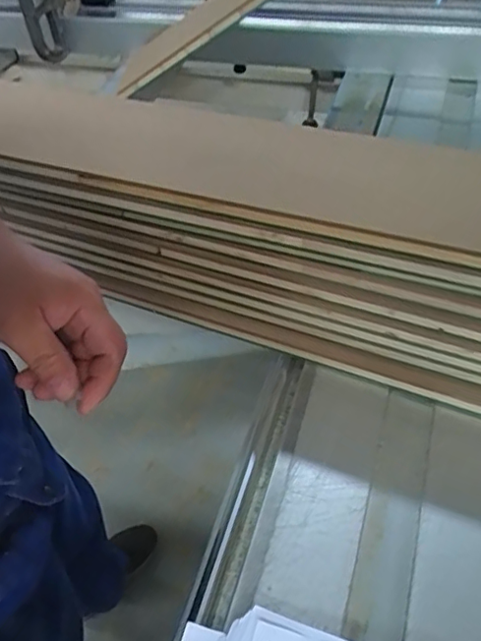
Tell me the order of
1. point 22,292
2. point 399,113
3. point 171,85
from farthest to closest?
point 171,85 → point 399,113 → point 22,292

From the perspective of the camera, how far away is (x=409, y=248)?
42.9 centimetres

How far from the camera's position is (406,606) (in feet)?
1.267

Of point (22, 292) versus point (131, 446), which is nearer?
point (22, 292)

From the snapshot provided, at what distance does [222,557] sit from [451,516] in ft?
0.593

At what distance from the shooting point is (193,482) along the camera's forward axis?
1.371 m

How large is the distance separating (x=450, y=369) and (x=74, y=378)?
1.042ft

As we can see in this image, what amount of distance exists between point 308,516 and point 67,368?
222mm

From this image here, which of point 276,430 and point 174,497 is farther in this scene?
point 174,497

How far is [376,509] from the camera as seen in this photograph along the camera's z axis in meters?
0.438

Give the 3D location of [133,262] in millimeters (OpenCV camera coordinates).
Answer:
(-109, -57, 578)

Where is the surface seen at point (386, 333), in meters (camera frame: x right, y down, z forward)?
(0.125, 0.013, 0.497)

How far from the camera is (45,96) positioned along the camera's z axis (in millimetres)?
1134

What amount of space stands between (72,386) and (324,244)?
225 mm

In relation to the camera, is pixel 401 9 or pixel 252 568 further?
pixel 401 9

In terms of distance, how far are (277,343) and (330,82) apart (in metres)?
0.591

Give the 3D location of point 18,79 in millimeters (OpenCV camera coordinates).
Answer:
(-437, -466, 1149)

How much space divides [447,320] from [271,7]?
699mm

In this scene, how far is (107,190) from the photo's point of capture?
51.0 centimetres

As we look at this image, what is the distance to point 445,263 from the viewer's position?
427mm

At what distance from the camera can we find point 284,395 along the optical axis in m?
0.543

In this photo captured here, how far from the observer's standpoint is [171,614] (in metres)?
1.164

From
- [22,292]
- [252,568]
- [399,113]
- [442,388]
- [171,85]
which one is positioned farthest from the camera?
[171,85]
